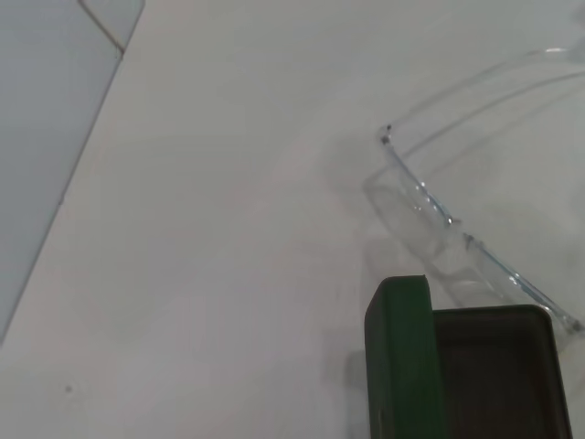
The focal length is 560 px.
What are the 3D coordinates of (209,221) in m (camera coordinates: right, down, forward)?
(-0.053, -0.001, 0.383)

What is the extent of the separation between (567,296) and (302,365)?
14.4 centimetres

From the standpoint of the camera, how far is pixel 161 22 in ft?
1.610

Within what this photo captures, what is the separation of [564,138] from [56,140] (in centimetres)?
35.0

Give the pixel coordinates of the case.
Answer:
(403, 357)

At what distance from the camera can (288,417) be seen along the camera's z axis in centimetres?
30.7

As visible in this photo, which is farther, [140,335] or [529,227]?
[140,335]

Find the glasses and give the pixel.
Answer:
(440, 210)

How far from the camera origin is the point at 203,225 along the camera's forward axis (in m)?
0.383

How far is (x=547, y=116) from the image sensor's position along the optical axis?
1.087 ft

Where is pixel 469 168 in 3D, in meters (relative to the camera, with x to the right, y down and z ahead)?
(0.109, -0.032, 0.334)

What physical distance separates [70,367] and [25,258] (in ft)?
0.323

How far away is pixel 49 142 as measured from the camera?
0.421 m

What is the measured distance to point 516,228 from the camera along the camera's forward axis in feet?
1.011

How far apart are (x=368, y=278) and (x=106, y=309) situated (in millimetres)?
181

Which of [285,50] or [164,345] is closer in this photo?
[164,345]

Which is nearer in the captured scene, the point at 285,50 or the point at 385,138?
the point at 385,138

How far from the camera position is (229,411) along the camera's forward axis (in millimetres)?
320

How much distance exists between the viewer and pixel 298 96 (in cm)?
40.3
